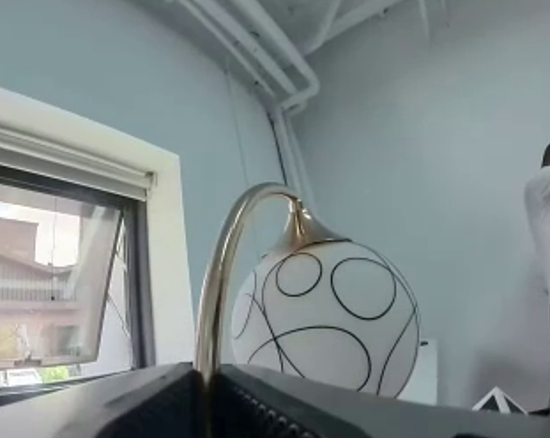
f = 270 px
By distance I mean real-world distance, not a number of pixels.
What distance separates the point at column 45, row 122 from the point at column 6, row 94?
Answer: Best guess: 0.136 m.
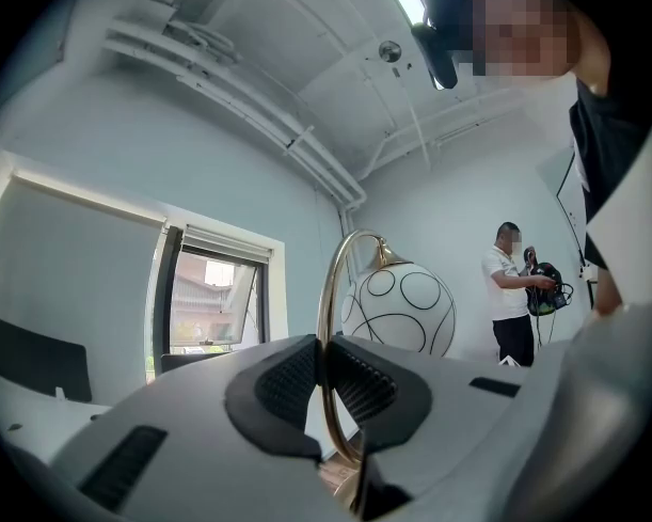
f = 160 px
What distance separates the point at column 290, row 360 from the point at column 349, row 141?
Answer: Best guess: 2.060 m.
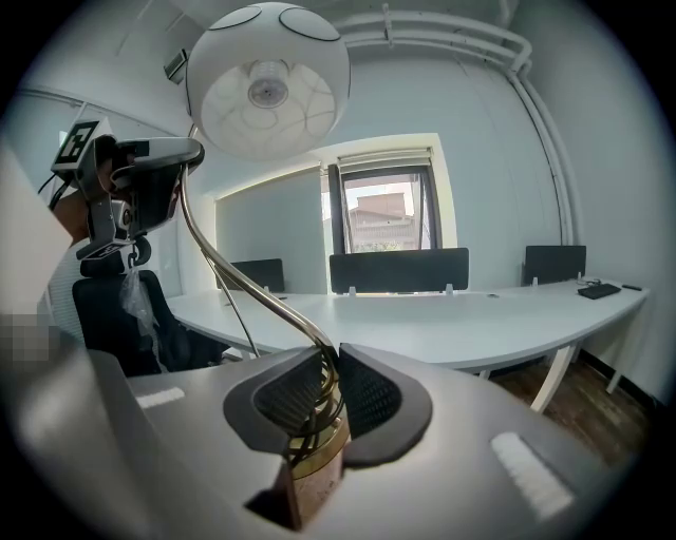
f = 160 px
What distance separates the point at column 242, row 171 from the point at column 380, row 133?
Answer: Best guess: 0.688 m.
